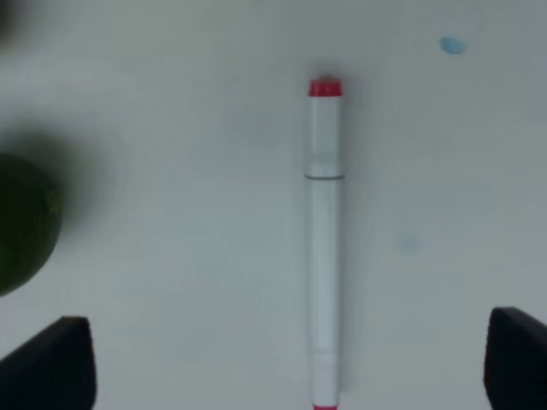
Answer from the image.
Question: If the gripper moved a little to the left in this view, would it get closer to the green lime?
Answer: Yes.

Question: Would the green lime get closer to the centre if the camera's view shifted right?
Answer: No.

